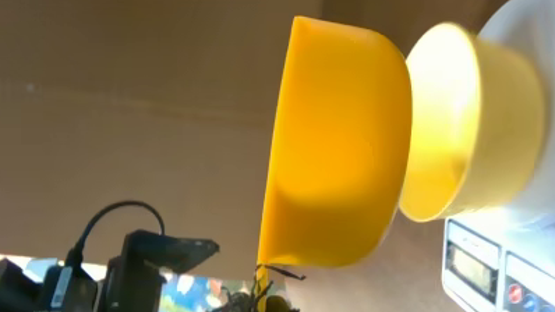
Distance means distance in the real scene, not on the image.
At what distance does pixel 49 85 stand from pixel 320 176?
3.420ft

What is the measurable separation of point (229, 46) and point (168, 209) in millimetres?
409

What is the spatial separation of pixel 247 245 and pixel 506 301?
2.819 feet

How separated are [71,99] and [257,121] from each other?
0.425m

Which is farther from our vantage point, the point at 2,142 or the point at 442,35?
the point at 2,142

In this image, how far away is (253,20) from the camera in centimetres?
102.2

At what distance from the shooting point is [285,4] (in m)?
1.023

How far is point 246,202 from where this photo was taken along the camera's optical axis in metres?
1.092

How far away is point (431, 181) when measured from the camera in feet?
1.034

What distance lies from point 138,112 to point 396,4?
2.166 ft

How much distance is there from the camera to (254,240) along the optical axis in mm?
1109

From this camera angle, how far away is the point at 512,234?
28.3 cm

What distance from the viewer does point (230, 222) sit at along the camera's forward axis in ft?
3.594

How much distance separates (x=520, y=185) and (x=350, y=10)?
0.597 m

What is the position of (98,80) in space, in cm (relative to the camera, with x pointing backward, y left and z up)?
(-100.8, 40.6, 17.2)

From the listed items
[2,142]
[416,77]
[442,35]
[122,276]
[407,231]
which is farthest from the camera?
[2,142]

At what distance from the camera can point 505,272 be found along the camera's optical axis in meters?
0.290

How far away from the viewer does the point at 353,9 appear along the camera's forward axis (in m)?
0.763

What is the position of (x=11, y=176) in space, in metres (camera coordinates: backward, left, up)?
(-1.016, 0.611, -0.046)

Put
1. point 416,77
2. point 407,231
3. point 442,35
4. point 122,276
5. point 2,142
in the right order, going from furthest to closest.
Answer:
point 2,142 > point 407,231 > point 122,276 > point 416,77 > point 442,35

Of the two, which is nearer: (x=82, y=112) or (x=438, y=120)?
(x=438, y=120)

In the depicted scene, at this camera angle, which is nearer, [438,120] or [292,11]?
[438,120]

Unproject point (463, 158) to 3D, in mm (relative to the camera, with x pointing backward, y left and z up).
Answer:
(-311, -126, -1)
